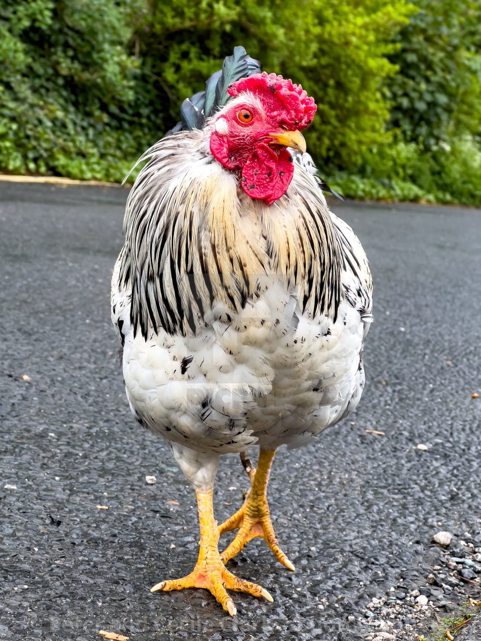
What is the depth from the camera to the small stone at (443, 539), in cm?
304.5
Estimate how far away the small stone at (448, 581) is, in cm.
279.7
